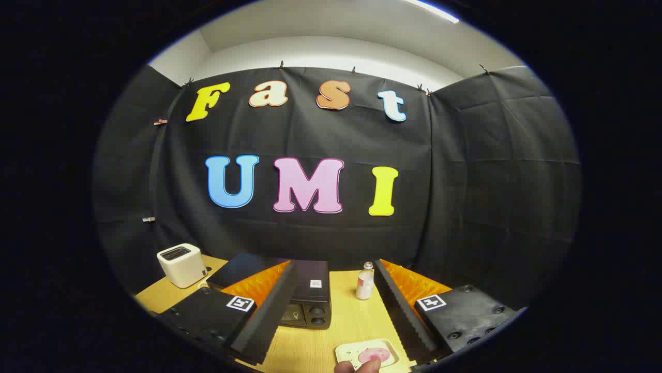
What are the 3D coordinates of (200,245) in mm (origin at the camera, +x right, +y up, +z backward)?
(-861, -383, -769)

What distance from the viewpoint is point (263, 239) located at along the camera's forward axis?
82.9 cm

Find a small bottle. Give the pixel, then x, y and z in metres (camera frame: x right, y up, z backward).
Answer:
(365, 283), at (0.100, -0.354, -0.502)

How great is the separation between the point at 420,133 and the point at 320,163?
68.8 cm

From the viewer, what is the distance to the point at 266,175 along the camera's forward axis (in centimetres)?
82.9

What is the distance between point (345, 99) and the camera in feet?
2.88

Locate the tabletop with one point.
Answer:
(357, 320)

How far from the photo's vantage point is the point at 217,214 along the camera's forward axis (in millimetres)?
791

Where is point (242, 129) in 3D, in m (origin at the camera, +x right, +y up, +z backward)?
(-0.540, 0.422, -0.801)

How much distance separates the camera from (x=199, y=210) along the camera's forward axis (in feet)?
2.53

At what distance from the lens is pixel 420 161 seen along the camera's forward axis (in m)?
0.95

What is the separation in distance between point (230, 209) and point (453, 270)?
131.7cm

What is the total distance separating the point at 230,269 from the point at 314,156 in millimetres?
706

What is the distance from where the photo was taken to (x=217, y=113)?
2.522ft

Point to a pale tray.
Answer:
(346,353)

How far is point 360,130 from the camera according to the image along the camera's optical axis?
89.3 centimetres

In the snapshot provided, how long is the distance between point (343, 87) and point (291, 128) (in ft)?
1.52

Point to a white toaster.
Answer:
(182, 265)
